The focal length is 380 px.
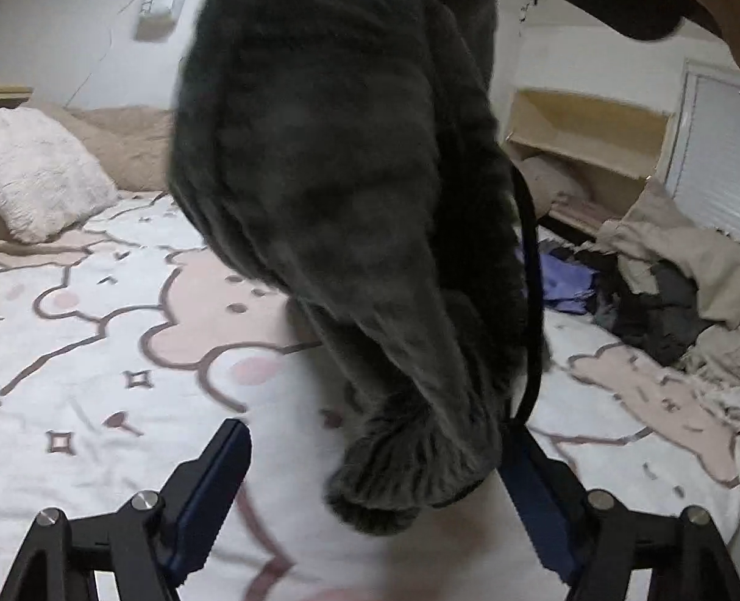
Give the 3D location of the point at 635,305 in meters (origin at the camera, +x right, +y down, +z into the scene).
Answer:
(0.534, 0.002, 0.614)

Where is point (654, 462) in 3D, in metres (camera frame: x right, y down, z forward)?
(0.302, 0.166, 0.281)

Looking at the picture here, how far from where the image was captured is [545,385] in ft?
1.314

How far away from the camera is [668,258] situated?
65.1cm

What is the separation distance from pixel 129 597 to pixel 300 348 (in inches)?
13.19

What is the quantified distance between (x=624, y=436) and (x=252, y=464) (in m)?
0.379

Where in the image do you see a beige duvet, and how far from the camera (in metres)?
(129, 133), 0.821 metres

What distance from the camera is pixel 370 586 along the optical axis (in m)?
0.163

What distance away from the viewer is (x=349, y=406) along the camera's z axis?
1.008 feet

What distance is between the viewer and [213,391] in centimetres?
28.7

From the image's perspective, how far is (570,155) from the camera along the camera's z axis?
1.277 metres

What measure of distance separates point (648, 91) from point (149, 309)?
4.860 ft

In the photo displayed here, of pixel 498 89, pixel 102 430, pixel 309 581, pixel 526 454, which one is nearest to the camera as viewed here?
pixel 526 454

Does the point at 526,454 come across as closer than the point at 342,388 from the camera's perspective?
Yes

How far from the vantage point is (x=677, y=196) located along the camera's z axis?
849mm

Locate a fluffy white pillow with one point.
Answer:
[24,170]

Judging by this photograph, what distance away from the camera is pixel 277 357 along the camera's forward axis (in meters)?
0.353

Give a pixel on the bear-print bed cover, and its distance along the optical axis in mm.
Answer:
(68, 334), 297 mm

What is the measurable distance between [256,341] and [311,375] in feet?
0.244

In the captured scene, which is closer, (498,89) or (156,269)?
(156,269)

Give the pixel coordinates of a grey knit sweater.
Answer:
(337,150)
